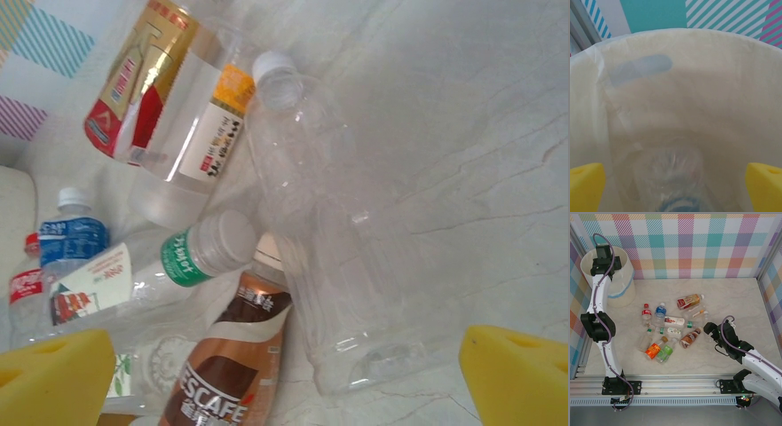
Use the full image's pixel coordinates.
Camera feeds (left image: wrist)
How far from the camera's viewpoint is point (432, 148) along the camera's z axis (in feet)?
0.620

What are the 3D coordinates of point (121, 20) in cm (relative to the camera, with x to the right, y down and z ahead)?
(-21.5, -26.2, 46.8)

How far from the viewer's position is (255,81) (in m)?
0.232

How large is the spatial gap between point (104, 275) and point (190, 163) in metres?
0.104

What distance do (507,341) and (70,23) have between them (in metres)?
0.619

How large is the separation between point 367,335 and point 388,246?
0.166ft

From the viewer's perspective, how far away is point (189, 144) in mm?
249

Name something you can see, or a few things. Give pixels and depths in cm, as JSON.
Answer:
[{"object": "blue-labelled bottle", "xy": [72, 240], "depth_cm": 34.6}, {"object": "green-banded bottle", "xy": [177, 258], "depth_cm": 23.3}, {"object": "brown bottle", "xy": [222, 373], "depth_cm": 19.0}, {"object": "gold-and-red bottle", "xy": [134, 79], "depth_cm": 28.5}, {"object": "red-labelled bottle", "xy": [21, 284], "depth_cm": 38.2}, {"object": "orange-tagged bottle", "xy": [212, 134], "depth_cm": 25.1}]

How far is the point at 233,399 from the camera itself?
0.187 metres

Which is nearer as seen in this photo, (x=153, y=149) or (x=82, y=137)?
(x=153, y=149)

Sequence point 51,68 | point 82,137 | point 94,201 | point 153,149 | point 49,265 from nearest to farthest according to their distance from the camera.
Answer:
point 153,149 < point 49,265 < point 94,201 < point 82,137 < point 51,68

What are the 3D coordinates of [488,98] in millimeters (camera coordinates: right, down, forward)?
(106, -59, 175)

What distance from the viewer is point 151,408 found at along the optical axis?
0.227 m

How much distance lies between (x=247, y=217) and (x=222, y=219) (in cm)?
4.6

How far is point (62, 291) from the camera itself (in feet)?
0.946

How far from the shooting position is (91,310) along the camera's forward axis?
0.265 meters

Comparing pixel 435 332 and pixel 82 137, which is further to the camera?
pixel 82 137

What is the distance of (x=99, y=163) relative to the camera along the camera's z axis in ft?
1.436
